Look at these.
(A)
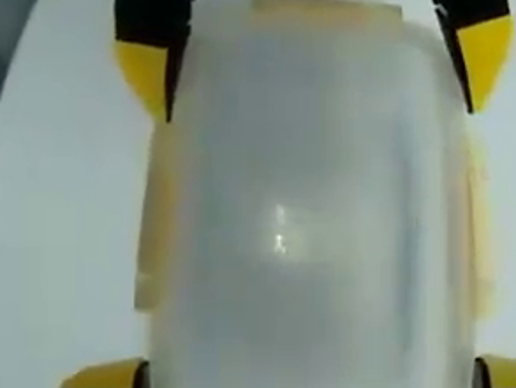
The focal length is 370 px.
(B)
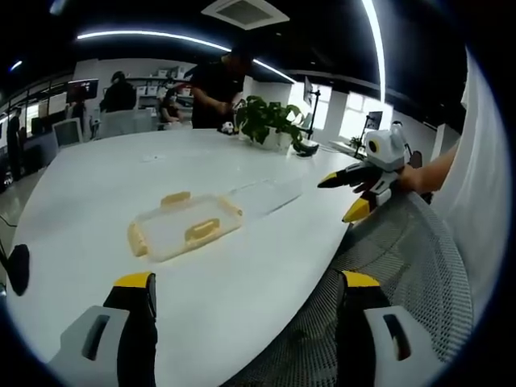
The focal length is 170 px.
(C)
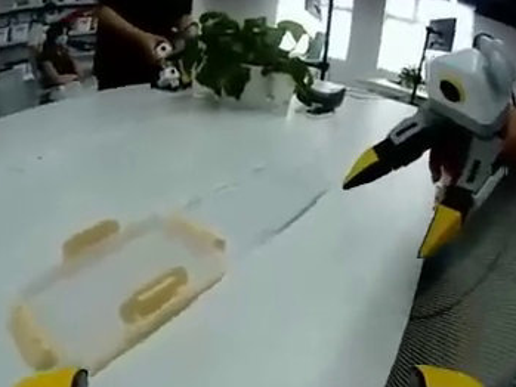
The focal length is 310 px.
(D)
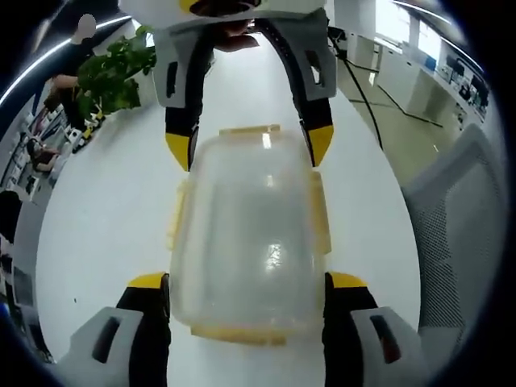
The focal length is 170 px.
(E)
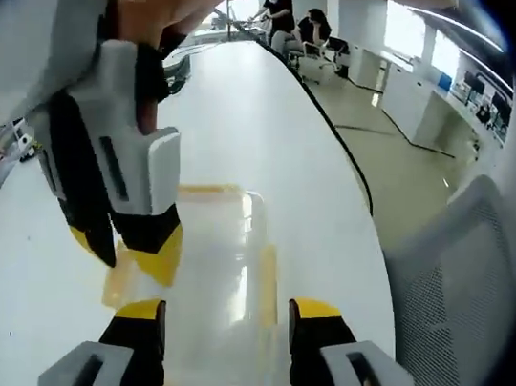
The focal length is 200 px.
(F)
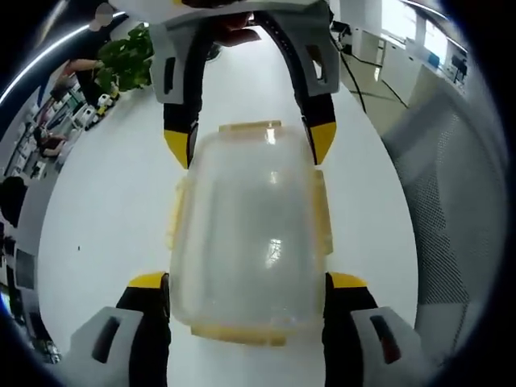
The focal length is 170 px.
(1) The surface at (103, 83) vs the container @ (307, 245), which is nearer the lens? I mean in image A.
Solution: The container @ (307, 245)
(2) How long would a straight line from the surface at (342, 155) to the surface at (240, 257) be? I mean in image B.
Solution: 156.2 cm
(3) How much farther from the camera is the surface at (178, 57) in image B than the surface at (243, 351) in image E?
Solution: 300.7 cm
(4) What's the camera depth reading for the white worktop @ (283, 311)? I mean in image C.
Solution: 22.8 cm
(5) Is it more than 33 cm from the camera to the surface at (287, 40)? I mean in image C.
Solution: Yes
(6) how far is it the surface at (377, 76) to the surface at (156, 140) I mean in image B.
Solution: 555.1 cm
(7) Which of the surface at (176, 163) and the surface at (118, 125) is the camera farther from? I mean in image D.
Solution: The surface at (118, 125)
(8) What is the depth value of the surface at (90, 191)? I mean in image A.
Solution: 19.9 cm
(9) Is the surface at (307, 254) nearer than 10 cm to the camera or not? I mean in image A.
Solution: No
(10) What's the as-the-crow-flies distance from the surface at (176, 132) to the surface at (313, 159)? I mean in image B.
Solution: 87.4 cm
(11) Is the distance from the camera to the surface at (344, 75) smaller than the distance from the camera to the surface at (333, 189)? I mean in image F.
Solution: No
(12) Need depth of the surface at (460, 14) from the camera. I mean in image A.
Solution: 8.4 cm
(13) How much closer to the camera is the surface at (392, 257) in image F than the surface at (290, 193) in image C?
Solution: 27.0 cm
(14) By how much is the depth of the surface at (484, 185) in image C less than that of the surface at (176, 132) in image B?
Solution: 75.7 cm
